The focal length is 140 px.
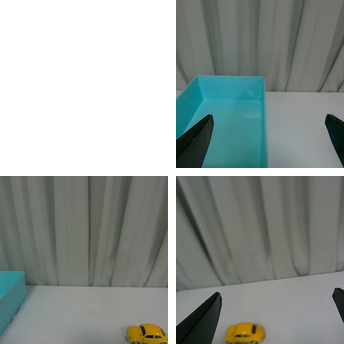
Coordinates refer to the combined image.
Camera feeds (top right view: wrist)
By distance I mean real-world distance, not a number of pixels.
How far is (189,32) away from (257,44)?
22.0cm

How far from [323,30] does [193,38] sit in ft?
1.341

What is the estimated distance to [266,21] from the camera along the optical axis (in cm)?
41.9

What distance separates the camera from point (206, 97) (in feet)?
1.696

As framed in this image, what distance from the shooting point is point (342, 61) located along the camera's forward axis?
0.502 metres

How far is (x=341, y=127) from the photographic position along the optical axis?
0.281ft

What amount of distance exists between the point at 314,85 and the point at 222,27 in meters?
0.405

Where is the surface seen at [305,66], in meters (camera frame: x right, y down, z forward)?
(0.164, -0.062, 0.509)

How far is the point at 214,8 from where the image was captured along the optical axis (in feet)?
1.350

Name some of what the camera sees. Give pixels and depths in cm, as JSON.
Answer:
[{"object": "bin", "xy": [264, 105], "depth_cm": 35.5}]

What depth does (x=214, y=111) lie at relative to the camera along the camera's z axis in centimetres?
46.8

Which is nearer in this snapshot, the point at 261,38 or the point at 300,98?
the point at 261,38

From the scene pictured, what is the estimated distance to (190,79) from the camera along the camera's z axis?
0.547 m

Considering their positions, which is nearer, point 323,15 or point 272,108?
point 323,15

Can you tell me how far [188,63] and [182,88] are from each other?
122 millimetres

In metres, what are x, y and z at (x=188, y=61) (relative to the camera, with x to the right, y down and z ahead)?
(-0.263, -0.082, 0.500)

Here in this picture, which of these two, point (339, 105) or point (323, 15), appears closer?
point (323, 15)

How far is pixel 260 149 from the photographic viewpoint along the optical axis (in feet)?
1.151
